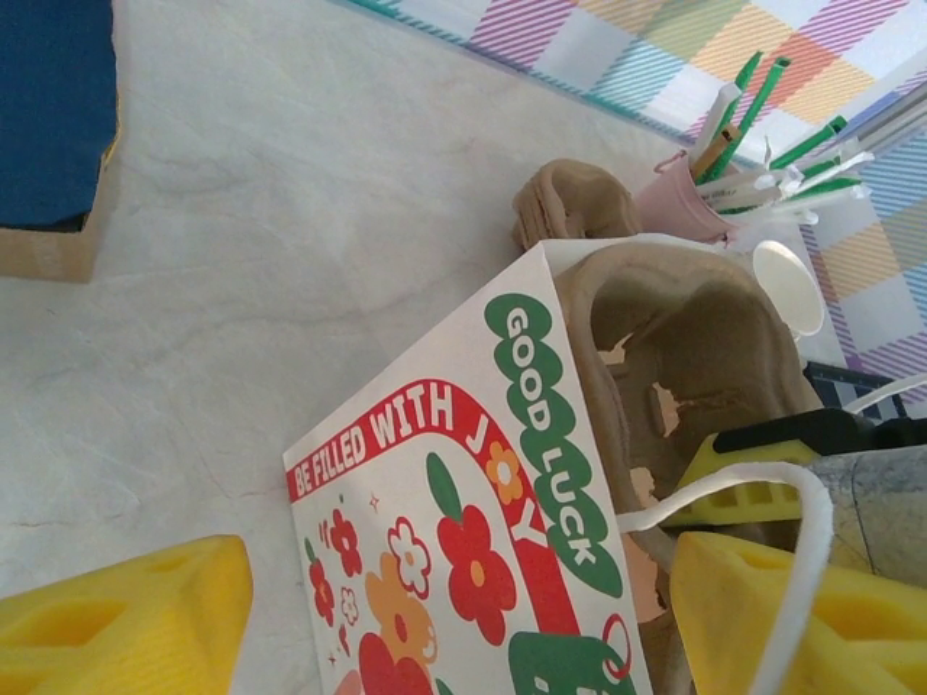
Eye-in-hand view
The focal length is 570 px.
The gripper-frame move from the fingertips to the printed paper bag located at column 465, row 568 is 3 mm right, 77 mm down and 71 mm forward.
